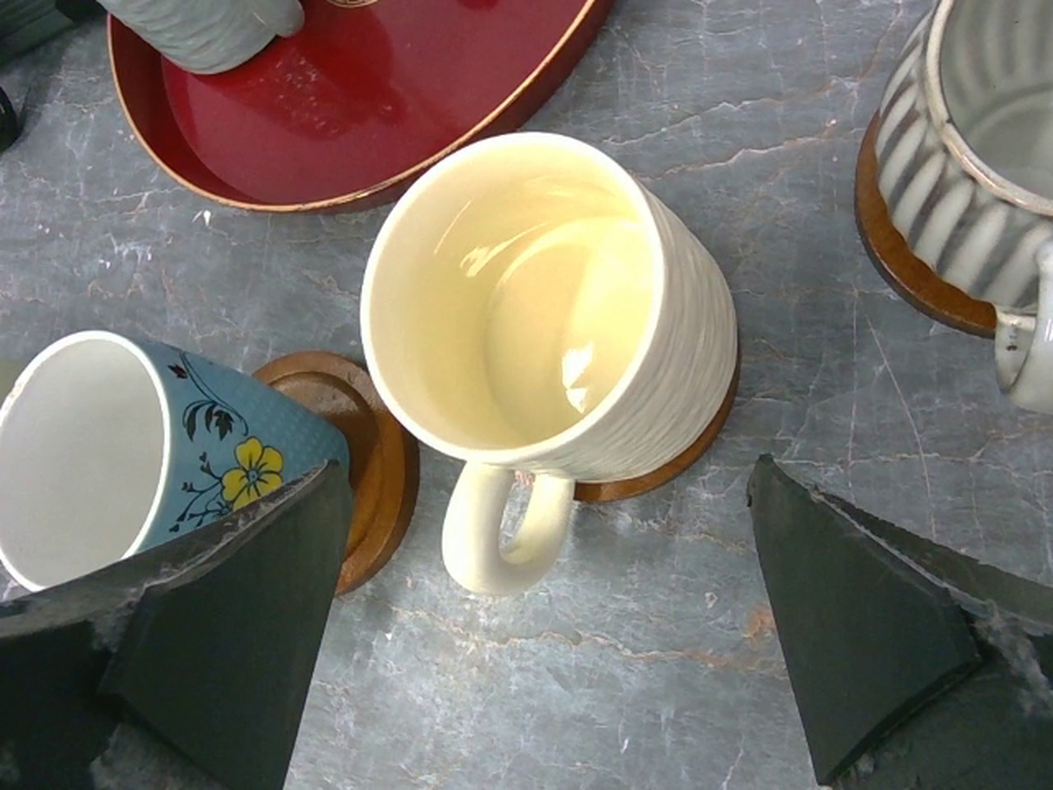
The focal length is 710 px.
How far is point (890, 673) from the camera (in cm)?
8.9
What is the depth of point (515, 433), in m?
0.267
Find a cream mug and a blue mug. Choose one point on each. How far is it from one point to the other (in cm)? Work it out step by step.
Cream mug: pixel (552, 333), depth ~ 26.9 cm
Blue mug: pixel (145, 440), depth ~ 25.8 cm
Difference across the image ~ 15.4 cm
Depth difference = 26.9 - 25.8 = 1.1 cm
Total distance = sqrt(difference across the image**2 + depth difference**2) = sqrt(15.4**2 + 1.1**2) = 15.4 cm
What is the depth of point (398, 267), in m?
0.211
